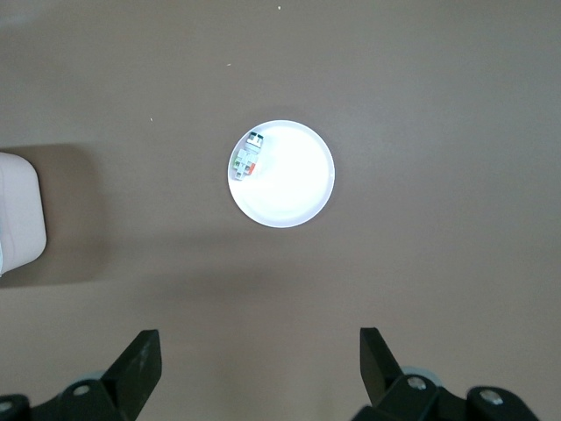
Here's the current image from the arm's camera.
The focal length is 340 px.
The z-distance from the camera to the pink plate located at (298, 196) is 60.0 centimeters.
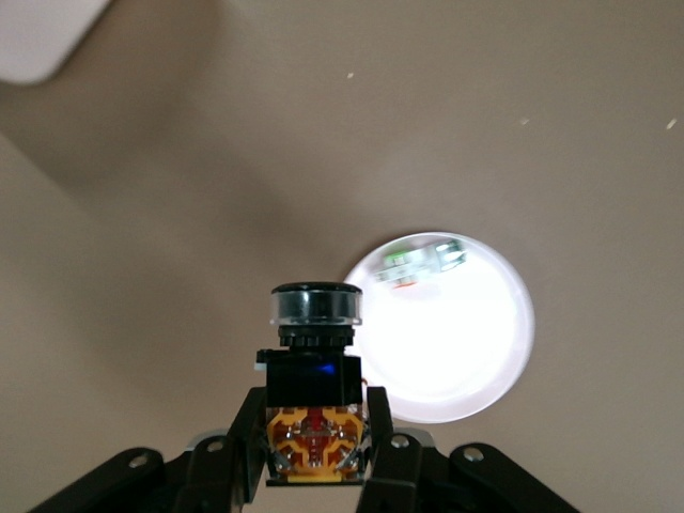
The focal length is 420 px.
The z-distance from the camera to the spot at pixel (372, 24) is 38.1 centimeters.
